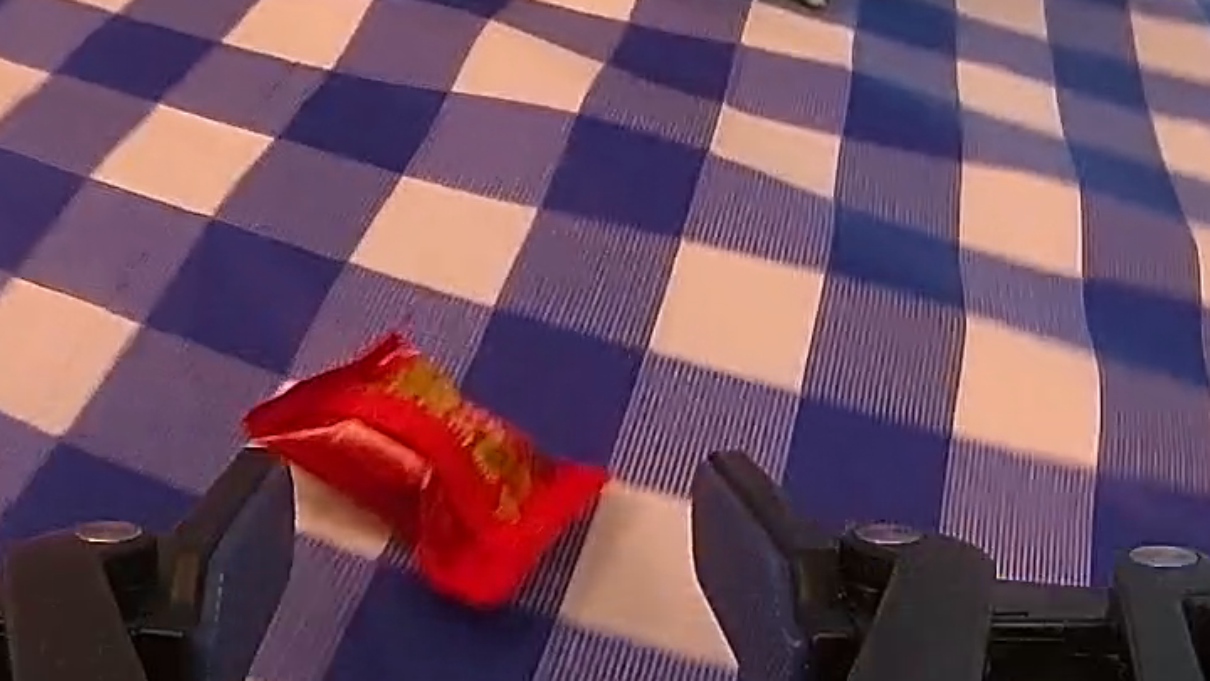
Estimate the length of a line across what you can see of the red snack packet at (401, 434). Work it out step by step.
Actual size ≈ 4.2 cm
Opposite edges: (324, 372), (545, 551)
Size in the image = sqrt((545 - 324)^2 + (551 - 372)^2) = 284 px
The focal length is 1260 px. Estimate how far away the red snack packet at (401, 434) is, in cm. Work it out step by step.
Distance = focal length * actual size / size in the image = 1260 * 4.2 / 284 = 18.6 cm
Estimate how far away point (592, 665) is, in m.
0.168
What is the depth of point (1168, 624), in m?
0.073
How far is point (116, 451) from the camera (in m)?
0.189
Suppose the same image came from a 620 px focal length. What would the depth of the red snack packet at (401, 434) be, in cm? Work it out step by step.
Distance = focal length * actual size / size in the image = 620 * 4.2 / 284 = 9.2 cm
